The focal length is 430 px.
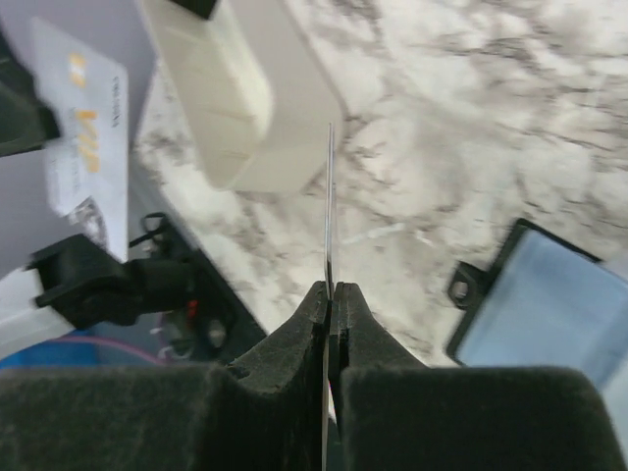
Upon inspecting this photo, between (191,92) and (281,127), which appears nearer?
(281,127)

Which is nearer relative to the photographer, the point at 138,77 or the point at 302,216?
the point at 302,216

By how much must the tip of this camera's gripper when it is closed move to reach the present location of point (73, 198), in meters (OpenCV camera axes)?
(-0.113, -0.035, 0.048)

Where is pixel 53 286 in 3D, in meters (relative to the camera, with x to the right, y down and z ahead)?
(-0.240, 0.047, 0.416)

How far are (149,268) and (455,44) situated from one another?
14.87 inches

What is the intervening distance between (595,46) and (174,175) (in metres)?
0.481

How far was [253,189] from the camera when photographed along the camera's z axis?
13.47 inches

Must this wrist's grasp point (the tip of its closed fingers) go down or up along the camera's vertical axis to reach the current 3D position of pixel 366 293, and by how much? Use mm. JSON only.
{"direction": "down", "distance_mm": 26}

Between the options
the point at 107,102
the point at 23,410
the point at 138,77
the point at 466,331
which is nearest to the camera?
the point at 23,410

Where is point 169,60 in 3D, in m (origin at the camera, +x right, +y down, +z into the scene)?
(-0.135, -0.164, 0.413)

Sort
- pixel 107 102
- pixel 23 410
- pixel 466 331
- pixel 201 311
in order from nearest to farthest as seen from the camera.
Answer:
pixel 23 410
pixel 107 102
pixel 466 331
pixel 201 311

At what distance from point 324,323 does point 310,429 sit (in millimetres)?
36

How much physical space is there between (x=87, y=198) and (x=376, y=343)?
153 millimetres

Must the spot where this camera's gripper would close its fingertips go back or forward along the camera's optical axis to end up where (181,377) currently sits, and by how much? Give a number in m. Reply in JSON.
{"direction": "back", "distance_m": 0.114}

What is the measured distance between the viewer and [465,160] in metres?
0.269

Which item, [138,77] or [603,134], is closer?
[603,134]

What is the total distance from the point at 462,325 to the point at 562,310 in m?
0.065

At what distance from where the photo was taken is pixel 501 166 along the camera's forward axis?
0.825ft

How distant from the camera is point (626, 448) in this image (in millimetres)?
201

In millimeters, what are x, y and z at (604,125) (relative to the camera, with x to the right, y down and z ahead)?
(154, -59, 210)

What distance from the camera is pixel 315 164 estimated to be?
346 mm

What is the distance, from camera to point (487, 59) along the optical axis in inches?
10.15

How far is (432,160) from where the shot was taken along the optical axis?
0.287 meters

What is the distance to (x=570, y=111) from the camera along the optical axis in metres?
0.222

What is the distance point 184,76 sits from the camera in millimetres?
412

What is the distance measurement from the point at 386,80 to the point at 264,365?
0.929 feet

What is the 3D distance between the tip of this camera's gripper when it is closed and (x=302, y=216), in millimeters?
238
